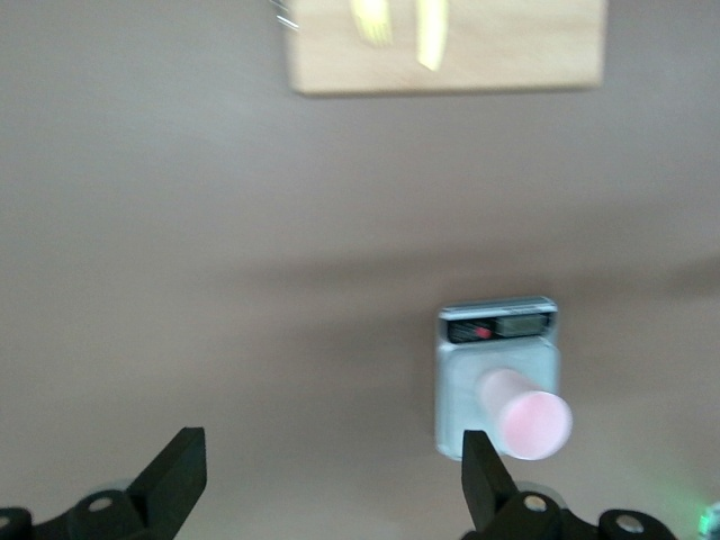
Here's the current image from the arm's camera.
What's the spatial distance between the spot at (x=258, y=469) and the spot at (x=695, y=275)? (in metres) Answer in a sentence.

The distance of the spot at (x=258, y=469) from the spot at (x=695, y=275) is about 0.619 meters.

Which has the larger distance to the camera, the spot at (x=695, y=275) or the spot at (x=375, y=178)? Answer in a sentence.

Of the spot at (x=695, y=275) and the spot at (x=375, y=178), the more distant from the viewpoint is the spot at (x=695, y=275).

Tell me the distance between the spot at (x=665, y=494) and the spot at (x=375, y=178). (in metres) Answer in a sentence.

The spot at (x=375, y=178) lies at a distance from the spot at (x=665, y=494) of about 0.646 meters.

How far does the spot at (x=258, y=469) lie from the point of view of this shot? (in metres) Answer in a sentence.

The estimated depth of the spot at (x=258, y=469) from the camera is 0.540 meters.

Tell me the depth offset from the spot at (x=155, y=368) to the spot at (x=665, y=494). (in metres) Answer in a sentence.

Along the viewing axis, the spot at (x=665, y=494) lies beyond the spot at (x=155, y=368) by 0.162 meters.

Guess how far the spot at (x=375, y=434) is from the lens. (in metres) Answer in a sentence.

The image puts the spot at (x=375, y=434) at a depth of 0.553 meters.

